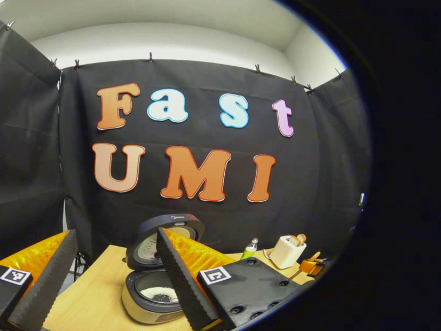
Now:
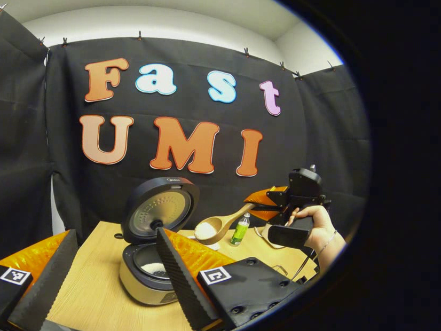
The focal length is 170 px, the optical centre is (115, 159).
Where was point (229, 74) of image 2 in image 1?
[241, 96]
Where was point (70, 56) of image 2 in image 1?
[82, 80]
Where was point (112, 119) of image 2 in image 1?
[124, 148]
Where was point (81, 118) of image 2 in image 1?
[94, 146]
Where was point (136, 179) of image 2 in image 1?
[147, 207]
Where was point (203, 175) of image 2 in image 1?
[213, 203]
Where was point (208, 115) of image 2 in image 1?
[220, 142]
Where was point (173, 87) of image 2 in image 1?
[185, 114]
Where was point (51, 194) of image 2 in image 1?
[63, 217]
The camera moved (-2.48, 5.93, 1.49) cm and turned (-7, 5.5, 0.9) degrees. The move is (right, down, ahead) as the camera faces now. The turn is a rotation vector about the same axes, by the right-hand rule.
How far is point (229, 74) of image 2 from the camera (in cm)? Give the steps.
In image 1: (241, 96)
Lens distortion: too large to triangulate
Estimated depth ~ 71.4 cm
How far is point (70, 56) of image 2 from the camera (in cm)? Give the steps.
In image 1: (82, 80)
Lens distortion: too large to triangulate
Estimated depth ~ 90.6 cm
